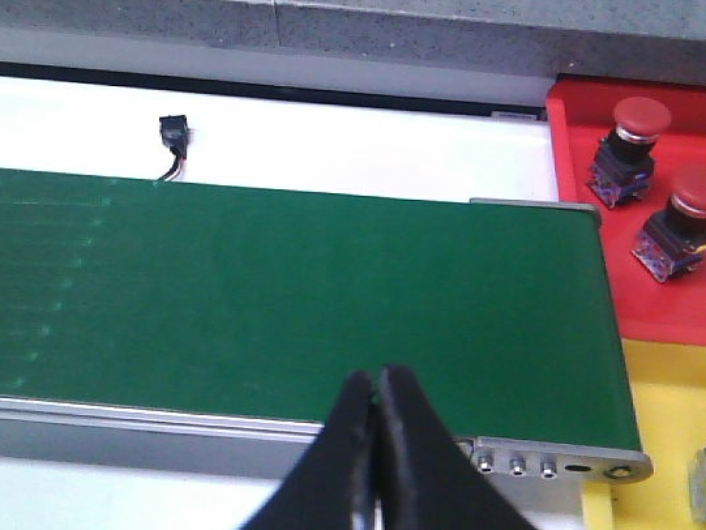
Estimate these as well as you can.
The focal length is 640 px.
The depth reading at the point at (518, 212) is 38.0 cm.
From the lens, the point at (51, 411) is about 30.9 cm away.
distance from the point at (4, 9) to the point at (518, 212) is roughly 43.2 cm
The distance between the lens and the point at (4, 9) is 51.4 cm.
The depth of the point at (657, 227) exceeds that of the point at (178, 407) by 10.9 cm.
